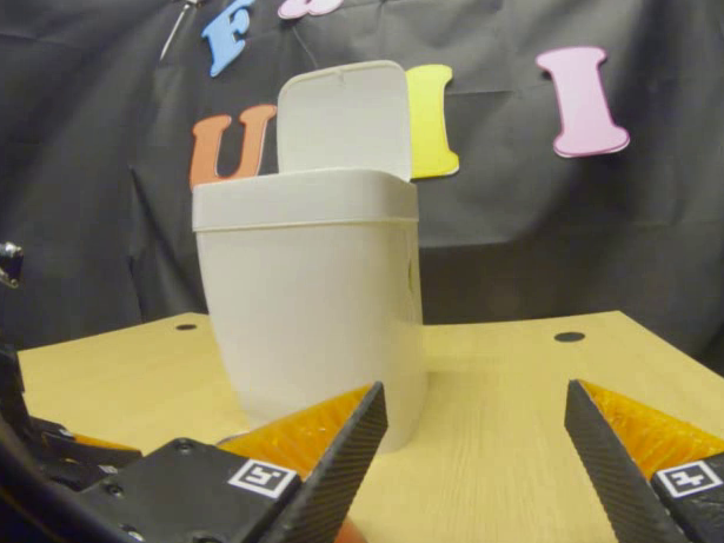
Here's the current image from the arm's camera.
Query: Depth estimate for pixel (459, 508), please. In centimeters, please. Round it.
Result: ~24 centimeters
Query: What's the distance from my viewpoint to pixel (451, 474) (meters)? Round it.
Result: ~0.29 meters
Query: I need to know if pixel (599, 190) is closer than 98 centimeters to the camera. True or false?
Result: true
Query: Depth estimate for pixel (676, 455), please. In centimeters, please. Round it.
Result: ~7 centimeters
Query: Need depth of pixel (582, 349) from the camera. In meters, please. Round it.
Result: ~0.51 meters
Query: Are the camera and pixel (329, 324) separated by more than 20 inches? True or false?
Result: false
